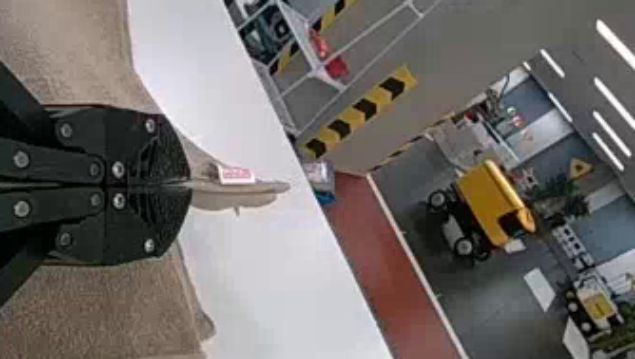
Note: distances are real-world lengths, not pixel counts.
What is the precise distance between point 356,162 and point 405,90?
73.0 cm

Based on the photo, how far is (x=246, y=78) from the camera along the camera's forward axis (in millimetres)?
578

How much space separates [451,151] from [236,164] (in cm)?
666.4

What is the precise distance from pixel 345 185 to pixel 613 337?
6.883 meters

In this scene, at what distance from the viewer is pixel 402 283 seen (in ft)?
8.627

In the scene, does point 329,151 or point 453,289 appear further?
point 453,289

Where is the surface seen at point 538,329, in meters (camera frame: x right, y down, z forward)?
(2.589, 1.756, 4.705)

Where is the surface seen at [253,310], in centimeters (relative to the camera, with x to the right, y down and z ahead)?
(-5.2, 10.8, 34.0)

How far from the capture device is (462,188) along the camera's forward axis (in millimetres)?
3953

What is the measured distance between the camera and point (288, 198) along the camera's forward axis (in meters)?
0.481

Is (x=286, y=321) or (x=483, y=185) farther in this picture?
(x=483, y=185)

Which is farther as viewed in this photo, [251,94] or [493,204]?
[493,204]

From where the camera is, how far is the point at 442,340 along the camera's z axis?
2.602 m

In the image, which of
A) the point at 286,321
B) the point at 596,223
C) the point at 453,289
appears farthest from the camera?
the point at 596,223

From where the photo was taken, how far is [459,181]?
3991 mm

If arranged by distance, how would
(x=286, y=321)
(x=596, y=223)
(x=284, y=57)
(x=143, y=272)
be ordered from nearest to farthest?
(x=143, y=272) < (x=286, y=321) < (x=284, y=57) < (x=596, y=223)

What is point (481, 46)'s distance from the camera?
2.185 meters

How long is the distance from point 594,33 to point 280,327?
279.91 inches

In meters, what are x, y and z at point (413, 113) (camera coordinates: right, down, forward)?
(0.593, -0.411, 2.535)

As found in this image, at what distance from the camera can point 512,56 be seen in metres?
2.427

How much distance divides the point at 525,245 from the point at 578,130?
5.372 meters

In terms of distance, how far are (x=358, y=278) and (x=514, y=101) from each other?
1109.4 cm

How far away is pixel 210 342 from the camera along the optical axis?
0.291 m
